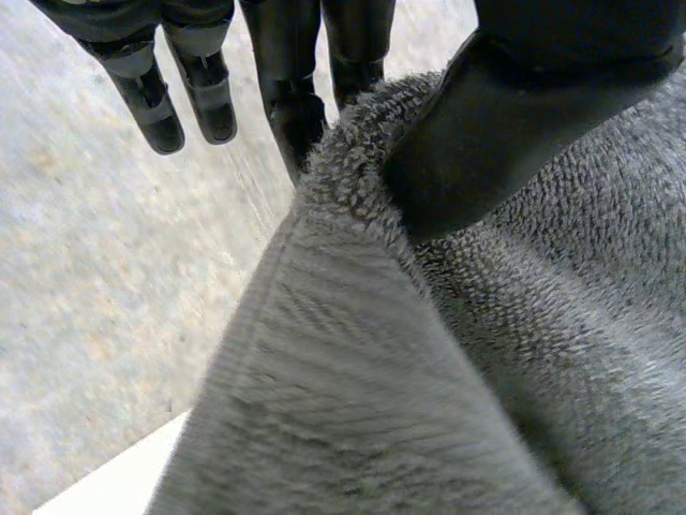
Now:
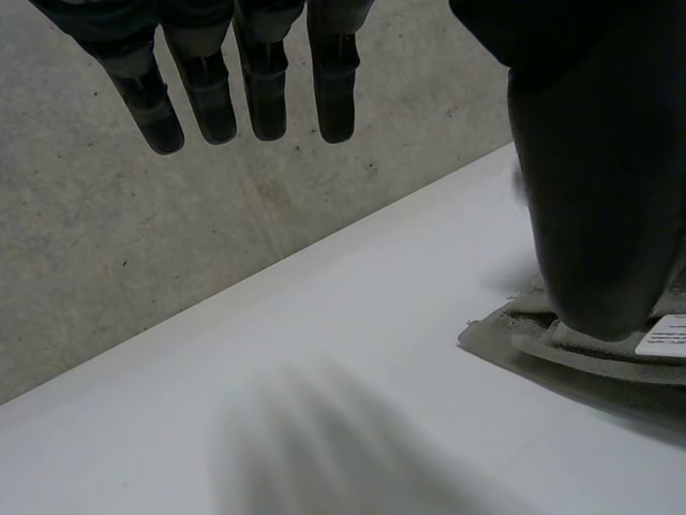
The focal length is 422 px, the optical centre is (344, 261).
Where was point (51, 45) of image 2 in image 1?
[122, 151]
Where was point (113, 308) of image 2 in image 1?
[172, 382]
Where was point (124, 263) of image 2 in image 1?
[182, 338]
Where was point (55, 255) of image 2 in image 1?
[121, 336]
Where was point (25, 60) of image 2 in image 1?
[100, 166]
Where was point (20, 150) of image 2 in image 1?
[94, 243]
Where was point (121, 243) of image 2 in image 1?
[179, 319]
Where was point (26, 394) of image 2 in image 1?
[94, 473]
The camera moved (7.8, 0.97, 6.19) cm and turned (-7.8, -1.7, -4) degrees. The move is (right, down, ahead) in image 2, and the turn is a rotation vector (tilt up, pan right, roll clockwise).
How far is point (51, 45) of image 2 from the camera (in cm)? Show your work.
Match in image 1: (122, 151)
Lens distortion: small
Without the rotation = (122, 151) rotated by (7.8, 1.7, 4) degrees = (138, 74)
Parallax in x = 138 - 51 = 87 px
Pixels from centre = 138 - 344 = -206 px
Depth = (focal length * move right - pixels from centre * move ahead) / parallax = (422 * 7.8 - (-206) * 6.19) / 87 = (3291.6 - (-1275.14)) / 87 = 4566.74 / 87 = 52.5 cm
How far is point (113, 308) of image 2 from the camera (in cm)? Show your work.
Match in image 1: (172, 382)
Lens distortion: small
Without the rotation = (172, 382) rotated by (7.8, 1.7, 4) degrees = (185, 310)
Parallax in x = 185 - 113 = 72 px
Pixels from centre = 185 - 344 = -159 px
Depth = (focal length * move right - pixels from centre * move ahead) / parallax = (422 * 7.8 - (-159) * 6.19) / 72 = (3291.6 - (-984.21)) / 72 = 4275.81 / 72 = 59.4 cm
